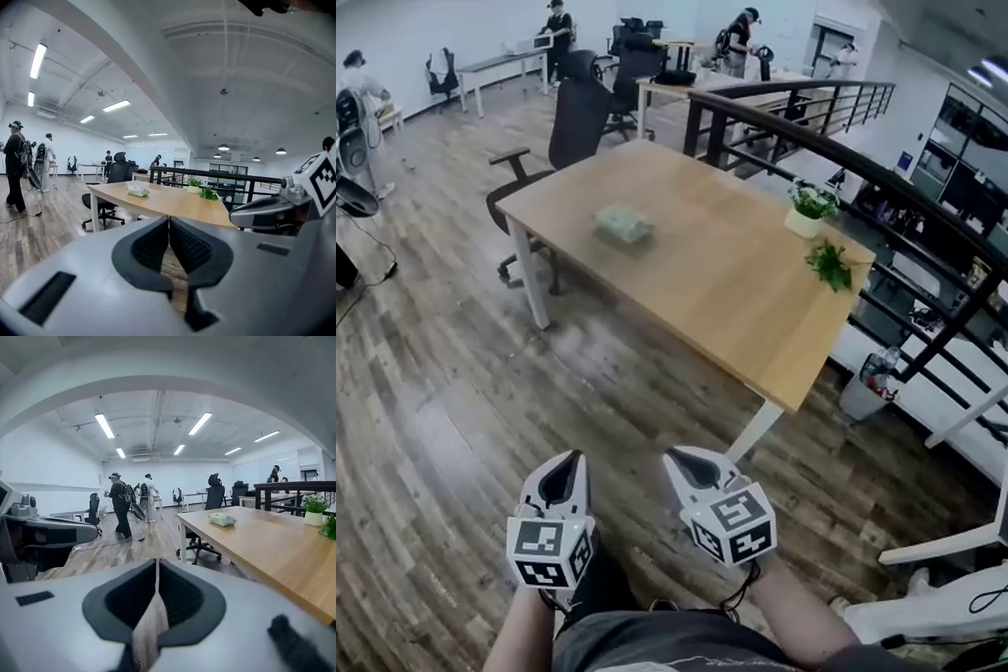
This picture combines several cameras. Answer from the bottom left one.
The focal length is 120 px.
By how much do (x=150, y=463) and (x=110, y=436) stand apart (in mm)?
3057

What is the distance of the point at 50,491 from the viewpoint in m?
2.267

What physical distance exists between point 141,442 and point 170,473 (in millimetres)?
2167

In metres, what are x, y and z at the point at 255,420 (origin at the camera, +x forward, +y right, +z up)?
(3.674, 3.713, 3.438)

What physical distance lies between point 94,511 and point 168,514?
116.13 inches

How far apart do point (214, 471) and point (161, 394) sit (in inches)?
198.24

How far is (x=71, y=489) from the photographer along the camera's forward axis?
3.222 metres

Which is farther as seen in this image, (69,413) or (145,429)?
(145,429)

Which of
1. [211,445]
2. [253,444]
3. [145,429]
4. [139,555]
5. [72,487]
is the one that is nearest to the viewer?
[139,555]

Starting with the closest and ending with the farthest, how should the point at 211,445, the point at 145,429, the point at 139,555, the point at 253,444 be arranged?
the point at 139,555 → the point at 145,429 → the point at 253,444 → the point at 211,445

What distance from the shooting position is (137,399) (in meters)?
2.338

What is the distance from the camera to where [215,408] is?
3.195 m

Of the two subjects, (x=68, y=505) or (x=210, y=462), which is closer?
(x=68, y=505)

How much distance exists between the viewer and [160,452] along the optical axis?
19.452 feet

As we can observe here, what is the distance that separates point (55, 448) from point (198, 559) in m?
4.468

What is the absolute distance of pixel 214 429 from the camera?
450.7 cm

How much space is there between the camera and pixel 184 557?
1253 millimetres

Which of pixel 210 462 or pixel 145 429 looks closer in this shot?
pixel 145 429

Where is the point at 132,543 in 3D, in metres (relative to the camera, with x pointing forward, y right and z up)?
(2.350, -0.750, -0.847)

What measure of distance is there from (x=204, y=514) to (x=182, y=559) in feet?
1.910

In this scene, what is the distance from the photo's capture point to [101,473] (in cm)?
565.6

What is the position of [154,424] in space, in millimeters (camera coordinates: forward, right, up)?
(3744, -437, 2900)

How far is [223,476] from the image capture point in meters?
6.350
